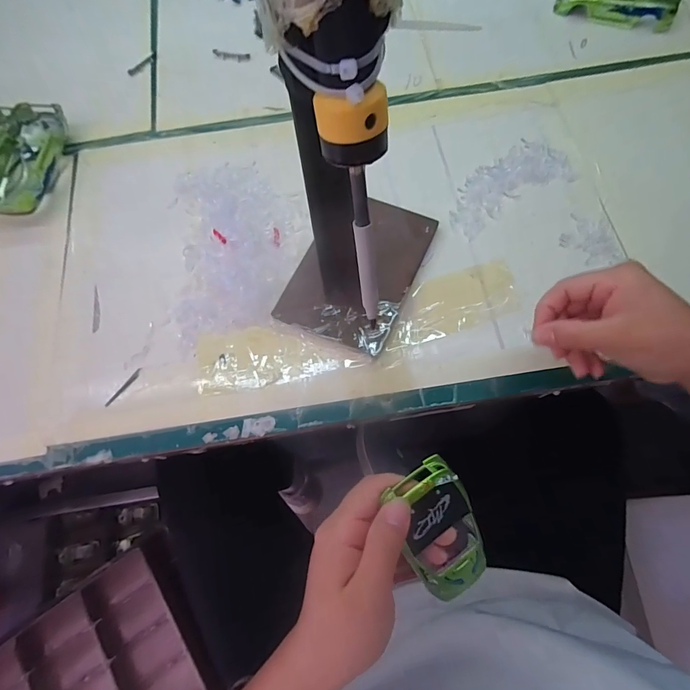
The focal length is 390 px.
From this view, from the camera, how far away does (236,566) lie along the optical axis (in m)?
0.47

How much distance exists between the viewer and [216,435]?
0.32 metres

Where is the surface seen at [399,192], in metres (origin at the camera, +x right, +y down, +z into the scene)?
(0.055, -0.153, 0.392)

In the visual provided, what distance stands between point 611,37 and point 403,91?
25.4 centimetres

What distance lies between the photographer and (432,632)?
33.7 centimetres

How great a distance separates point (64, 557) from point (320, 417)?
1045mm

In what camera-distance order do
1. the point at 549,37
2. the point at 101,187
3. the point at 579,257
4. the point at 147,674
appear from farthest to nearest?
the point at 147,674 → the point at 549,37 → the point at 101,187 → the point at 579,257

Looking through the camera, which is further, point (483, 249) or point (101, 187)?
point (101, 187)

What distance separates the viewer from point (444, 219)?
1.247 feet

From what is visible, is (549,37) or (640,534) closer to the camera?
(549,37)

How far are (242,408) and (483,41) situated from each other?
513 mm

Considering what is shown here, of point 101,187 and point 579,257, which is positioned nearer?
point 579,257

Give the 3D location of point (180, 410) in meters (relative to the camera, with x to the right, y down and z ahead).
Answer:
(-0.138, 0.055, 0.329)

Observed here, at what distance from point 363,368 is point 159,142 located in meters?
0.34

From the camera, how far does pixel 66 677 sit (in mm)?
801

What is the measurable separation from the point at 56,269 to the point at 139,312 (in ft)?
0.35

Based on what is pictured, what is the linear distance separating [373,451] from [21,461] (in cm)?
59.9

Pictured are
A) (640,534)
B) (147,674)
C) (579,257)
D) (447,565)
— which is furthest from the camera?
(147,674)

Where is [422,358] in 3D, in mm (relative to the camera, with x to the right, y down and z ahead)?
(66, 11, 333)

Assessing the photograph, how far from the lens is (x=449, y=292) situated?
35.5 centimetres

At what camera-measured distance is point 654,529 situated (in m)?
0.54

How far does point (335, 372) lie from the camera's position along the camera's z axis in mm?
332

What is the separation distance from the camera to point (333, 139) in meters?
0.15
